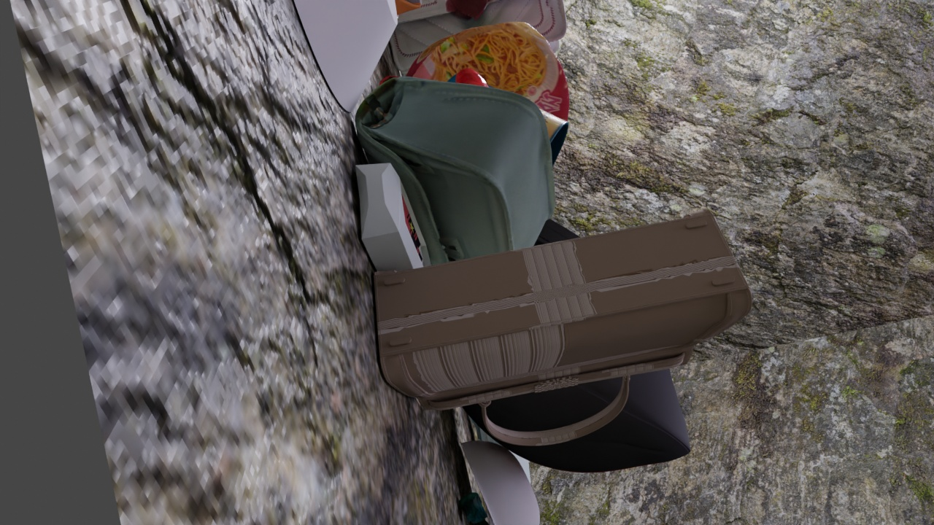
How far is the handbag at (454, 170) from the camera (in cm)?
41.9
